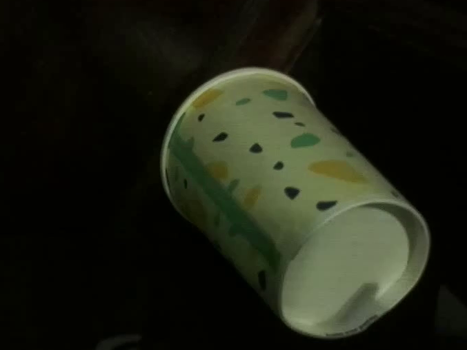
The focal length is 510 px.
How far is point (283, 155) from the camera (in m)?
0.187
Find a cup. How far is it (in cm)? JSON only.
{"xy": [273, 185], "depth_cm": 18.0}
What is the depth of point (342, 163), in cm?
18.0
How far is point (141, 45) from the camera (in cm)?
22.0
